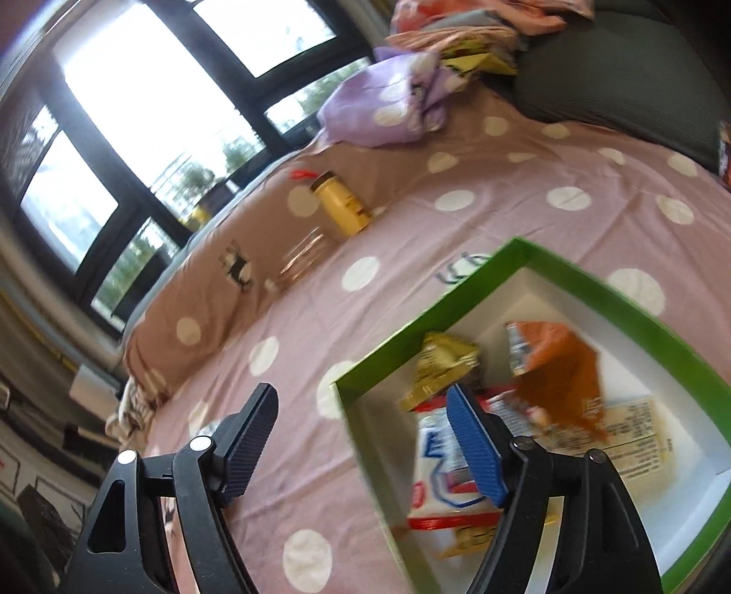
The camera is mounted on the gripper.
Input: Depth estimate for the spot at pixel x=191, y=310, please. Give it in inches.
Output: ~22.4 inches.
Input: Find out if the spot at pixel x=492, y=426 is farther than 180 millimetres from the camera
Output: No.
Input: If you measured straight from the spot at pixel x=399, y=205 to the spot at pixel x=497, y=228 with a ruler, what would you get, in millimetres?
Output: ~228 millimetres.
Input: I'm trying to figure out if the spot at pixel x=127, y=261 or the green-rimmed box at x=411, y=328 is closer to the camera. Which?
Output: The green-rimmed box at x=411, y=328.
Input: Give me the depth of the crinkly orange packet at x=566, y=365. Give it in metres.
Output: ~0.122 metres.
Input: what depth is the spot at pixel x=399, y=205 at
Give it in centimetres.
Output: ~50.8 centimetres.
